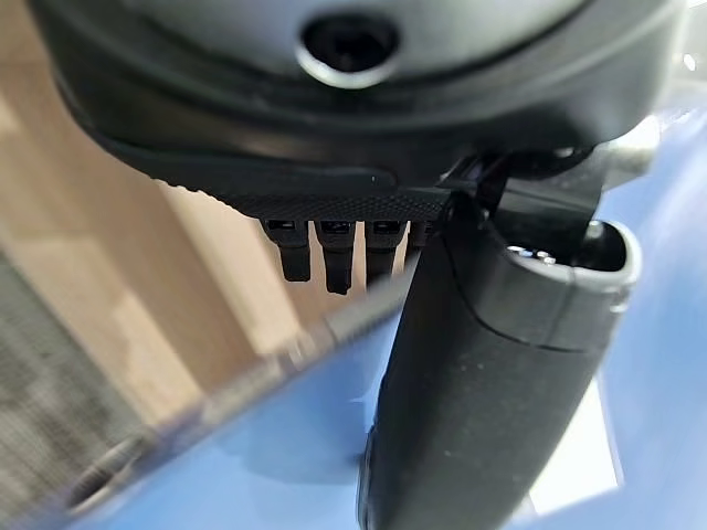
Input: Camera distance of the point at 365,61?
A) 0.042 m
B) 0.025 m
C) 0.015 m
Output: A) 0.042 m
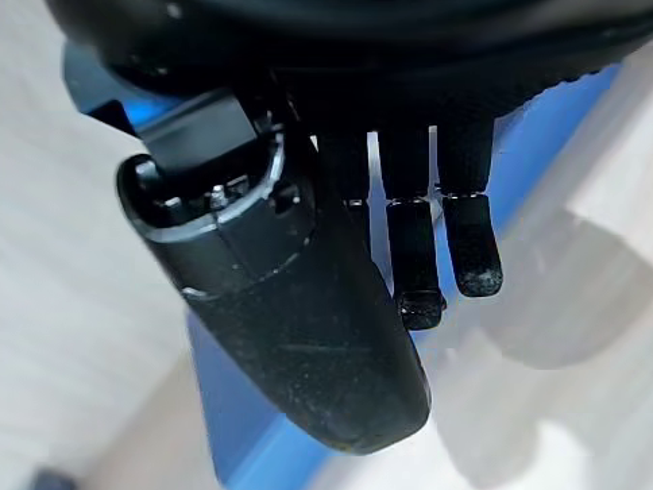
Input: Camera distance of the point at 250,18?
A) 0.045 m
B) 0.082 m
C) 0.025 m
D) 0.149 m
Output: A) 0.045 m
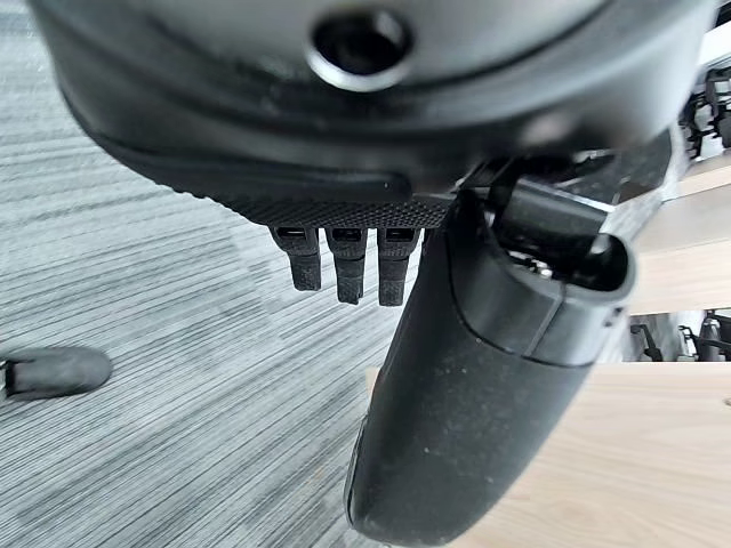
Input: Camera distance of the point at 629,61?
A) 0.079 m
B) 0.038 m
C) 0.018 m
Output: B) 0.038 m
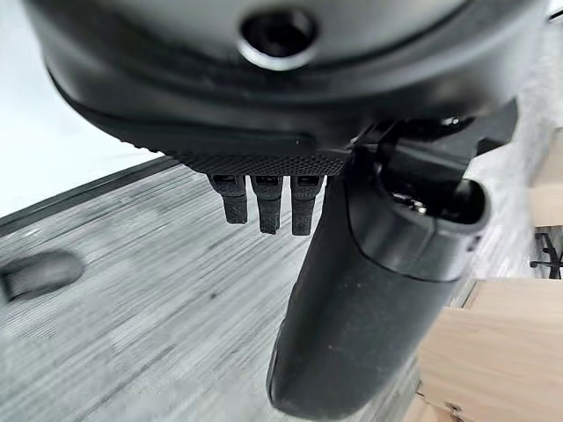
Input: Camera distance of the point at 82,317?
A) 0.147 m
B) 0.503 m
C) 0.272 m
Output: B) 0.503 m
